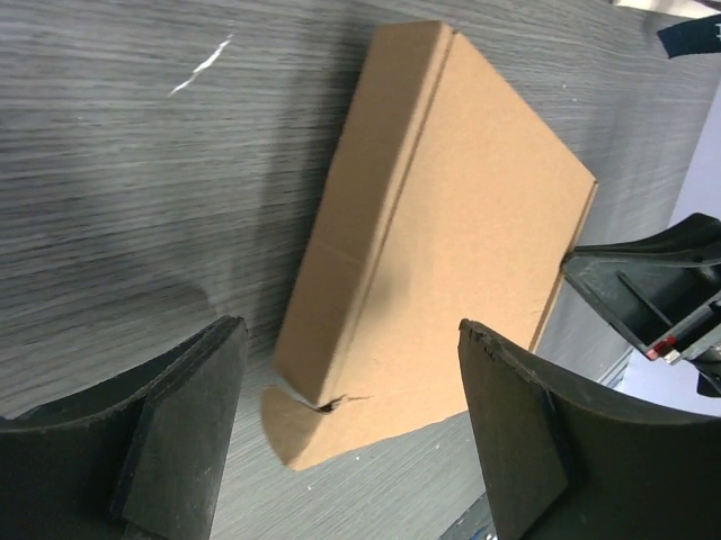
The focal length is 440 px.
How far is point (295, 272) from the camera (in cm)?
17.4
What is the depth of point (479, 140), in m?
0.167
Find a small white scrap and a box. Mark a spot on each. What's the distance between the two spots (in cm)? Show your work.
Small white scrap: at (208, 62), depth ≈ 12.5 cm
Box: at (456, 199), depth ≈ 17.0 cm
Offset in the image plane ≈ 8.6 cm
Depth offset = 17.0 - 12.5 = 4.5 cm
Distance = sqrt(offset in the image plane^2 + depth offset^2) = sqrt(8.6^2 + 4.5^2) = 9.7 cm
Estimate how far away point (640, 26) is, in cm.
32.5
